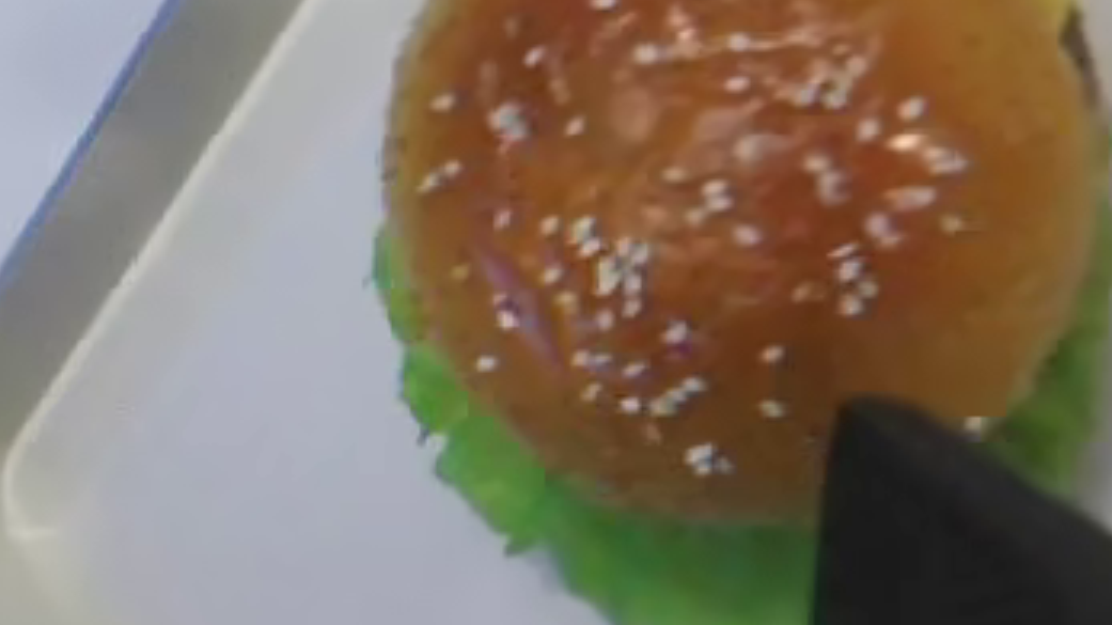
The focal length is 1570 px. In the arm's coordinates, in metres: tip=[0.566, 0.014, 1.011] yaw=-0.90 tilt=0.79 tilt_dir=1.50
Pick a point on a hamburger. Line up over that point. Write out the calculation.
Hamburger: at (748, 206)
Where the gripper would land: (762, 518)
Gap right in the image ≈ 0.006 m
Gap up in the image ≈ 0.035 m
Image right, in the arm's axes = (cos(yaw), sin(yaw)) = (cos(-0.90), sin(-0.90)) = (0.622, -0.783)
Image up, in the arm's axes = (-sin(yaw), cos(yaw)) = (0.783, 0.622)
Move = gap right · image right + gap up · image up = 0.006 · (0.622, -0.783) + 0.035 · (0.783, 0.622) = (0.031, 0.017) m
New position = tip + move = (0.566, 0.014) + (0.031, 0.017) = (0.597, 0.031) m
Length of the move = √(0.031² + 0.017²) = 0.035 m
Lined up before the move (within 0.02 m)? 0.035 ≥ 0.02, so no
